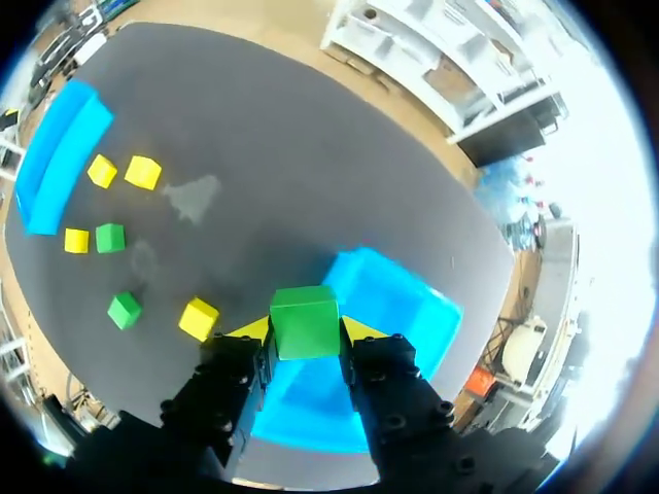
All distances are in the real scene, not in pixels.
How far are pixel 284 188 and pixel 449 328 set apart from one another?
255mm

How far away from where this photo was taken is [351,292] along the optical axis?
0.240 meters

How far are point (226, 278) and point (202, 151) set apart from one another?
15.2 centimetres

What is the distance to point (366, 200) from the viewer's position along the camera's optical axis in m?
0.257

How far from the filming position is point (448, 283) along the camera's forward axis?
279 millimetres

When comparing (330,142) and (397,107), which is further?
(397,107)

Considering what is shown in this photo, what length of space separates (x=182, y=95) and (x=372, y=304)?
1.253ft

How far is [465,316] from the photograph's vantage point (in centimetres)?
28.6

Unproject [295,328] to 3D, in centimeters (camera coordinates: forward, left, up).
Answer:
(10.0, 1.0, -4.3)

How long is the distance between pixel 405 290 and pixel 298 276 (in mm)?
130

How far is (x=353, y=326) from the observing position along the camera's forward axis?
9.8 cm

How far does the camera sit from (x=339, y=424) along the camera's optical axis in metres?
0.222

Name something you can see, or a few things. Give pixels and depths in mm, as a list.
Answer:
- green cube (306,322): 101 mm

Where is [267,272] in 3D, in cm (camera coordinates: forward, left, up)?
(22.9, 5.3, -3.4)

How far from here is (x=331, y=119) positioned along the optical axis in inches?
9.95

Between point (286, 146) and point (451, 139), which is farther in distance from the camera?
point (451, 139)

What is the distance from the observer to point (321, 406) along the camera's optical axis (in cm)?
23.1

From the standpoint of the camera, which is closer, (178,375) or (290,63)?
(178,375)
